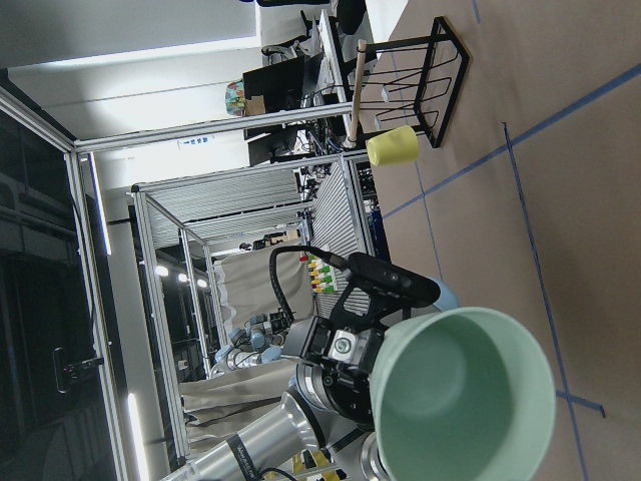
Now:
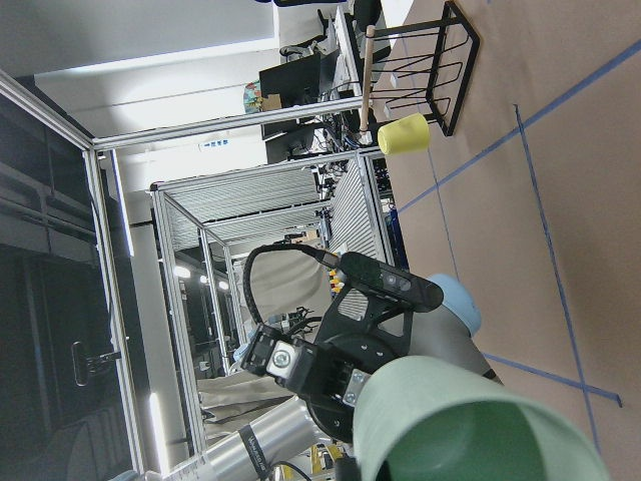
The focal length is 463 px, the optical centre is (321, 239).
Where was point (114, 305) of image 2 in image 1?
[96, 307]
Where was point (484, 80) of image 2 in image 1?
[473, 96]
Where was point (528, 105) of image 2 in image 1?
[517, 124]
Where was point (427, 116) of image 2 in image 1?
[415, 128]
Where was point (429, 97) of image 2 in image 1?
[417, 109]
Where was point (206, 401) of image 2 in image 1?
[189, 404]
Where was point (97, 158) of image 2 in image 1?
[79, 161]
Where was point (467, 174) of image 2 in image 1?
[454, 186]
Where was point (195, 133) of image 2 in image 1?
[180, 137]
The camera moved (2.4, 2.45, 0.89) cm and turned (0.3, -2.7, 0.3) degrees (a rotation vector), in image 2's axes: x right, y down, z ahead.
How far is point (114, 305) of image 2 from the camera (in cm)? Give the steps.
In image 1: (96, 307)
Lens distortion: small
With the camera's turn undone = (96, 307) rotated by (-0.3, 2.7, -0.3) degrees = (123, 309)
Parallax in x = 123 - 114 = 9 px, too small to triangulate
Estimated depth ~ 139.9 cm
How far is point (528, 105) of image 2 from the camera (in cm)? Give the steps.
In image 1: (517, 124)
Lens distortion: small
With the camera's turn undone = (517, 124) rotated by (-0.3, 2.7, -0.3) degrees = (542, 123)
Parallax in y = 123 - 105 = 18 px
Pixels from centre = 123 - 239 = -116 px
Depth = (focal length * move down - pixels from centre * move ahead) / parallax = (463 * 2.45 - (-116) * 0.89) / 18 = (1134.35 - (-103.24)) / 18 = 1237.59 / 18 = 68.8 cm
